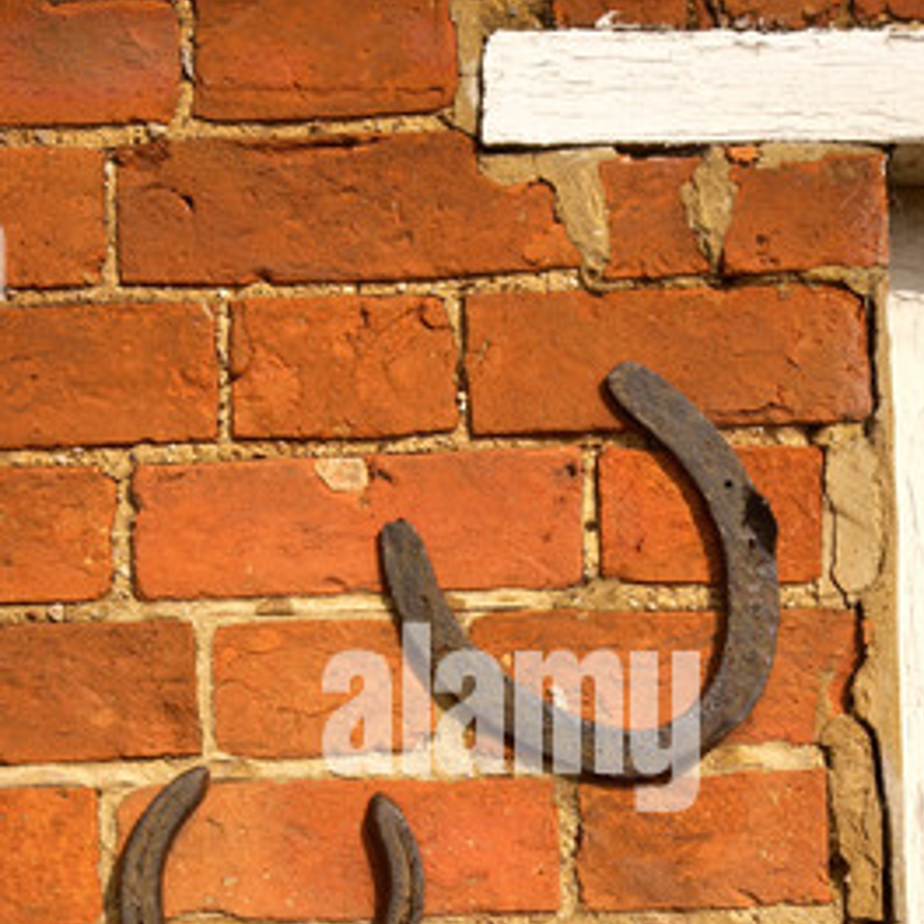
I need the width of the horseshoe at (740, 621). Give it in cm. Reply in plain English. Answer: The horseshoe at (740, 621) is approximately 18.0 cm in width.
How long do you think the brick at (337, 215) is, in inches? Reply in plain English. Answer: Tip to tip, the brick at (337, 215) measures about 8.1 in.
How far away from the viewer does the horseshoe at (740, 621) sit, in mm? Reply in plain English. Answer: The estimated depth of the horseshoe at (740, 621) from the camera is 1048 mm.
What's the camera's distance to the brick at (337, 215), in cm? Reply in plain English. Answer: Measured from the camera, the brick at (337, 215) is 105.3 cm away.
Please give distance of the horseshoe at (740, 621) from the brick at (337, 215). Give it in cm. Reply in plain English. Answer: The brick at (337, 215) lies at a distance from the horseshoe at (740, 621) of about 27.3 cm.
